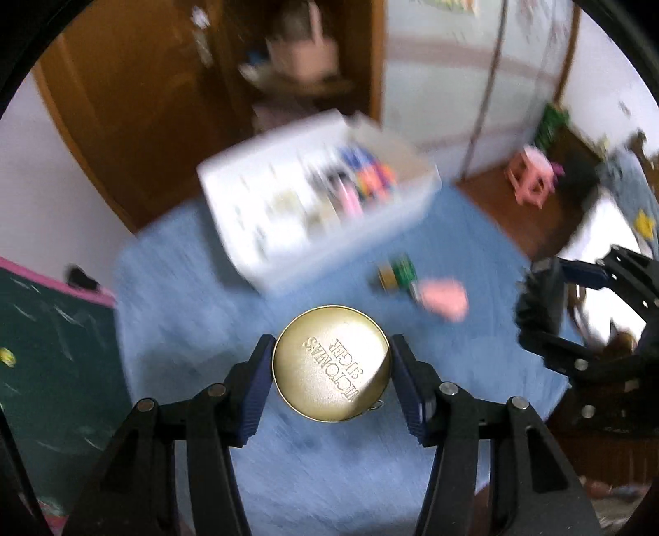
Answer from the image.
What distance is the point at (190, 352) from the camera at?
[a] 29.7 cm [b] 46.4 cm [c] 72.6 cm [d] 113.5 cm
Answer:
a
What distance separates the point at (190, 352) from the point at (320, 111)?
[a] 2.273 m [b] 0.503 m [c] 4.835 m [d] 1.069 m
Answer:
d
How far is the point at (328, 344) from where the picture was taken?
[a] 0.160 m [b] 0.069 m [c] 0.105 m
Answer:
c
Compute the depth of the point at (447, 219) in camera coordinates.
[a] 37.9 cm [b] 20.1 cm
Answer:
a
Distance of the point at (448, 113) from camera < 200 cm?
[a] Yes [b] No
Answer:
a
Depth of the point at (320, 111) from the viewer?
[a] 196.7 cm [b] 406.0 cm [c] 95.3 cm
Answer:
c
